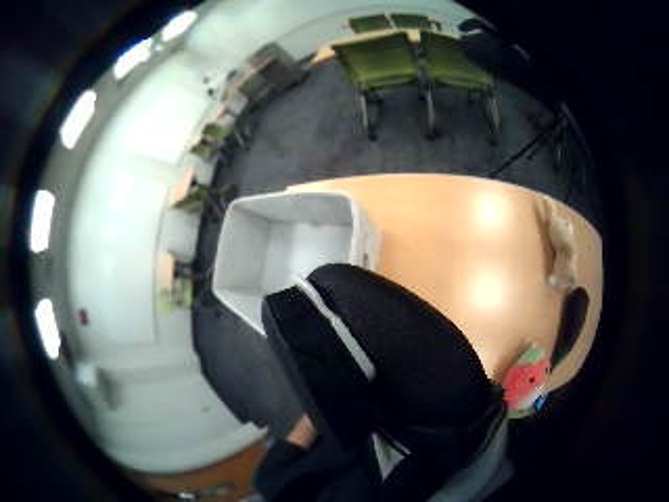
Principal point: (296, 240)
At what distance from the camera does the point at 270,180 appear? It's 72.2 in away.
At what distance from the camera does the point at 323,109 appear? It's 63.1 in away.
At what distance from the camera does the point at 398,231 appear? It's 11.7 in away.
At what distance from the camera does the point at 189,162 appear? It's 97.4 in away.
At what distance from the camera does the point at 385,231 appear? It's 12.3 in away.
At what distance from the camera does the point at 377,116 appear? It's 46.1 in away.
